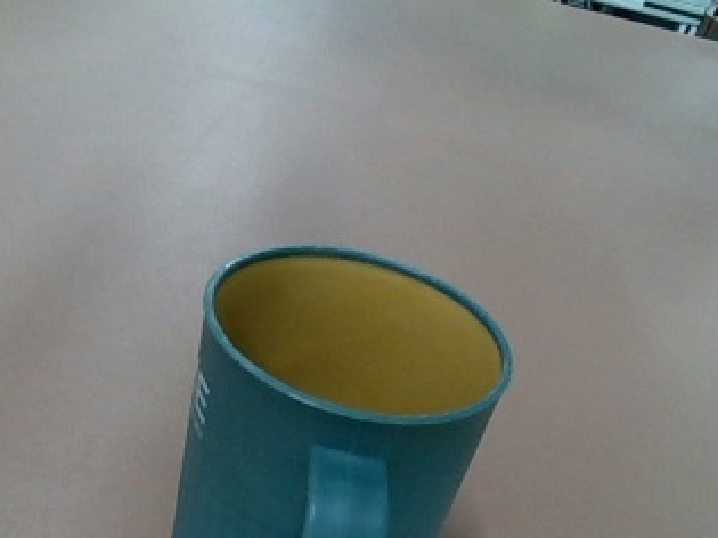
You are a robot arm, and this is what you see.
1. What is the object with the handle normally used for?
Holding drinks
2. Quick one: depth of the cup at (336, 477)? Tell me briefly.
Estimated at 18.9 cm.
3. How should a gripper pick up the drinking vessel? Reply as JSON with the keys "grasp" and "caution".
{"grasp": "close on the handle or pinch one side of the rim", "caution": "keep it level and grip gently in case it holds liquid or is breakable"}
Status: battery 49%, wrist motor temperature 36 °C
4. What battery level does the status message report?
The battery level is reported as 49%.
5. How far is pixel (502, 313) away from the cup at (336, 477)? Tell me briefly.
Roughly 28.6 cm in a straight line.
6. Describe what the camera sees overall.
A teal mug with a yellow interior is near the bottom of the view, with its handle toward the camera. Behind it is a wide, plain pinkish-beige surface. A small bit of cluttered background shows in the top right corner.
